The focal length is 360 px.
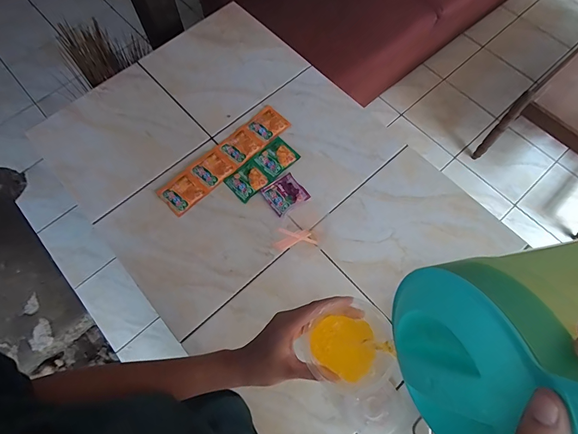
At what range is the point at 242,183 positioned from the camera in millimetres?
722

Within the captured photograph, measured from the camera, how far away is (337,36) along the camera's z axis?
1.22 meters

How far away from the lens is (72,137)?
2.529ft

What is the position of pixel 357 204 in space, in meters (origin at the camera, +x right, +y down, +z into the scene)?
(0.136, -0.024, 0.706)

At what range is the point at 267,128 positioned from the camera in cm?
77.0

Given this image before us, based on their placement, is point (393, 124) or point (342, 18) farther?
point (393, 124)

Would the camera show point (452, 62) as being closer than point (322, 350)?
No

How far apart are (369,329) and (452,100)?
1.52m

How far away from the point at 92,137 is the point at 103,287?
731 millimetres

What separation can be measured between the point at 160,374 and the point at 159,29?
946mm

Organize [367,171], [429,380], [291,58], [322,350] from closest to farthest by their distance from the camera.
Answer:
[429,380], [322,350], [367,171], [291,58]

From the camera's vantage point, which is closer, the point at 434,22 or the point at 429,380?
the point at 429,380

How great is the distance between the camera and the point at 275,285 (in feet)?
2.17

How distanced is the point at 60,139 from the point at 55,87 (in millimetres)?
951

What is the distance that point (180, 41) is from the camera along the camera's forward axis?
84.2cm

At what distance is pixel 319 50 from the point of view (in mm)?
1225

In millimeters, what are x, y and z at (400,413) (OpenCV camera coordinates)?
(175, 309, 561)

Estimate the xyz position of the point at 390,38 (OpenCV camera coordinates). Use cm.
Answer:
(36.2, -63.5, 127.2)

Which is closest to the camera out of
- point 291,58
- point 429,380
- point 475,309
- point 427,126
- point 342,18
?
point 475,309

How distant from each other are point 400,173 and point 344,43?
70.8 cm

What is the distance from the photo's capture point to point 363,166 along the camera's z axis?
0.74m

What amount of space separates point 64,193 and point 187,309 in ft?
3.38

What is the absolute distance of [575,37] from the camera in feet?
5.47
